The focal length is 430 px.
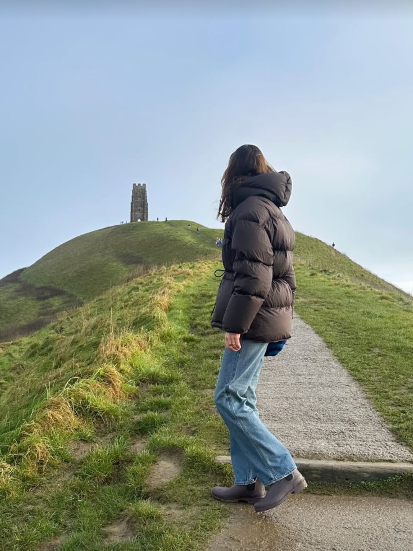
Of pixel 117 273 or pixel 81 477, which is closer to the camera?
pixel 81 477

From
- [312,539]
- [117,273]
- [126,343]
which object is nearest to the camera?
[312,539]

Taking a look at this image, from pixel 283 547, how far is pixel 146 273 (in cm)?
2228

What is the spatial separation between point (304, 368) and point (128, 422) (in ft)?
11.1

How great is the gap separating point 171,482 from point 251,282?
6.59 ft

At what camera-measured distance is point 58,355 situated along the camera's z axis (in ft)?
32.7

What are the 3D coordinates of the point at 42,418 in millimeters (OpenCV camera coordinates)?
(-1835, 1604, 4789)

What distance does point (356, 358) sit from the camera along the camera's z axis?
7570 millimetres

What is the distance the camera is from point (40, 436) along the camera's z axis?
14.7ft

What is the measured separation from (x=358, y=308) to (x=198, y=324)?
5132 millimetres

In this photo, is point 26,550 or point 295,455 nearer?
point 26,550

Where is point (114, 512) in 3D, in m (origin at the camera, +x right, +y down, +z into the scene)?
(-0.74, 1.91, 3.45)

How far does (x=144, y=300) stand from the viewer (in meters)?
13.4

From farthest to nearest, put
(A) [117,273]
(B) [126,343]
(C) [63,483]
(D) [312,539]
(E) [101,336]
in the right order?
(A) [117,273] > (E) [101,336] > (B) [126,343] > (C) [63,483] > (D) [312,539]

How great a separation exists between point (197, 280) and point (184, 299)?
4855 mm

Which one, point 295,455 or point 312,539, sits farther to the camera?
point 295,455

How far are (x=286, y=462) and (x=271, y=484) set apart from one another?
20 centimetres

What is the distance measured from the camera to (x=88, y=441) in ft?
15.4

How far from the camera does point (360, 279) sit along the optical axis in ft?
101

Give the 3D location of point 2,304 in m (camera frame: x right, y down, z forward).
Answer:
(-22.28, 3.11, 46.72)

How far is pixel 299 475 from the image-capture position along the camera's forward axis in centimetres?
343

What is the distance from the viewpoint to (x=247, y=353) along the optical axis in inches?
133

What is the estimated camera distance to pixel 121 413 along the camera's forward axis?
5.31 meters
